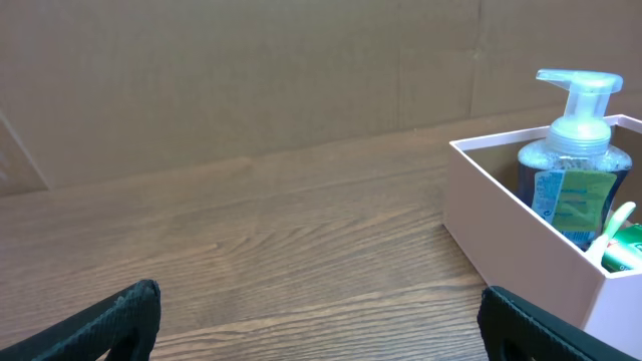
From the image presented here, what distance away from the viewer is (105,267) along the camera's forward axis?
1.252 ft

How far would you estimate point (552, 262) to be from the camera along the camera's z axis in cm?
20.7

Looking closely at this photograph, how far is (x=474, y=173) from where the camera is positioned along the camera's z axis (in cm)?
28.5

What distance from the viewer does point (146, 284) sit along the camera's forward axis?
3.49 inches

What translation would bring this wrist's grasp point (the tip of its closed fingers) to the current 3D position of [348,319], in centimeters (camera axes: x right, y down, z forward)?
(2.4, 8.6, 18.7)

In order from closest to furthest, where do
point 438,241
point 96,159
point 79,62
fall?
point 438,241
point 79,62
point 96,159

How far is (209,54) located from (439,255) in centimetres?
45.0

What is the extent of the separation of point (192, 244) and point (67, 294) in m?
0.134

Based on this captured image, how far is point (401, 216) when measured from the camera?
0.399m

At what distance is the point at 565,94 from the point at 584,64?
60 mm

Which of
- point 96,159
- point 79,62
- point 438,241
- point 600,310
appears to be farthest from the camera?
point 96,159

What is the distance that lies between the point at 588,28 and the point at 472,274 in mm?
577

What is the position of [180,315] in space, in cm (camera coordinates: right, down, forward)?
(-13.5, 12.7, 30.7)

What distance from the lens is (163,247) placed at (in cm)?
40.3

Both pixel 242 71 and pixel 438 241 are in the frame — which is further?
pixel 242 71

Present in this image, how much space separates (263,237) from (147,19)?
0.373 m

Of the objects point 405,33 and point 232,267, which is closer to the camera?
point 232,267

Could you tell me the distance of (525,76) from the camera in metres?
0.617

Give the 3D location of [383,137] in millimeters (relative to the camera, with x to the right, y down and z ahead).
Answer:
(115, -81, 609)

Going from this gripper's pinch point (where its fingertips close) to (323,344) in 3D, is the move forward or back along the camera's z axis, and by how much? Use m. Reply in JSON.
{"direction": "forward", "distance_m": 0.169}

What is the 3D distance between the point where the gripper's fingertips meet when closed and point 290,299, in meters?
0.229

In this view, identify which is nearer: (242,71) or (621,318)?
(621,318)

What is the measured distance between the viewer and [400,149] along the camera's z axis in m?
0.558

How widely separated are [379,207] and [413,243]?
0.262ft

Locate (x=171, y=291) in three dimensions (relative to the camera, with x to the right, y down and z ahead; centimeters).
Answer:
(-15.6, 11.4, 33.5)

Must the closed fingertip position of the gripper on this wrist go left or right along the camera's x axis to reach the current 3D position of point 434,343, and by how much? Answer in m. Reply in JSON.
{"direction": "right", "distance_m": 0.089}

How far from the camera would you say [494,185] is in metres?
0.258
